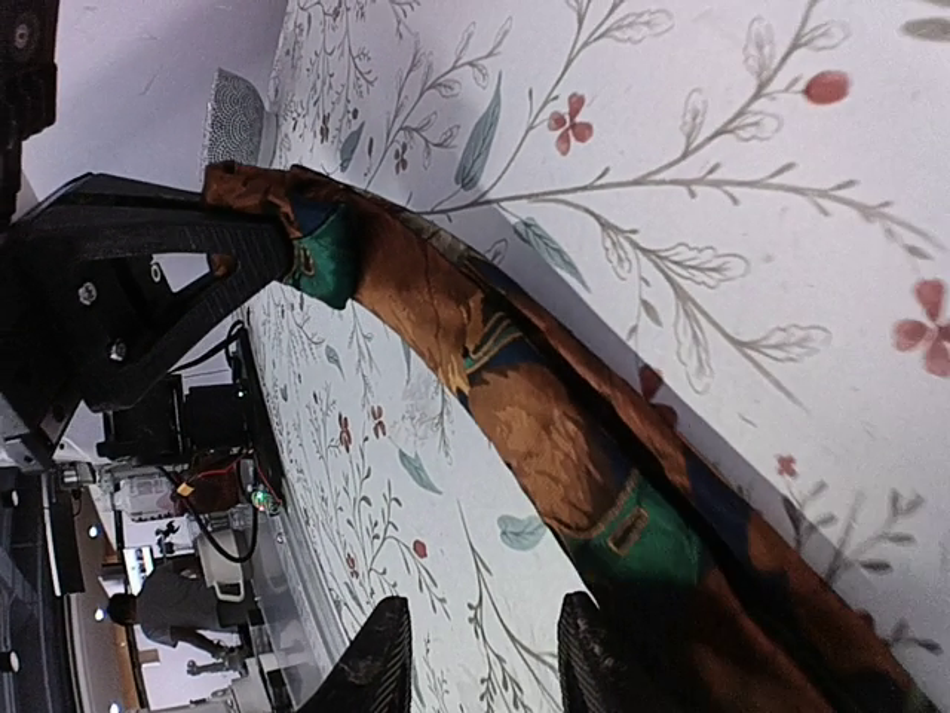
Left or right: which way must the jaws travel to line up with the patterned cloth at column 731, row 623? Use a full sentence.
Relative to my fingers, the patterned cloth at column 731, row 623 is on my right.
